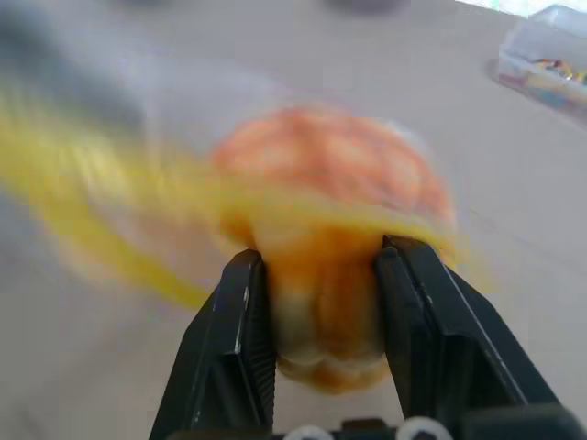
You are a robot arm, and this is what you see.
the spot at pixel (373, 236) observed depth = 7.8 centimeters
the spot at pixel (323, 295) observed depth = 7.4 centimeters
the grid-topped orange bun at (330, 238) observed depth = 7.6 centimeters
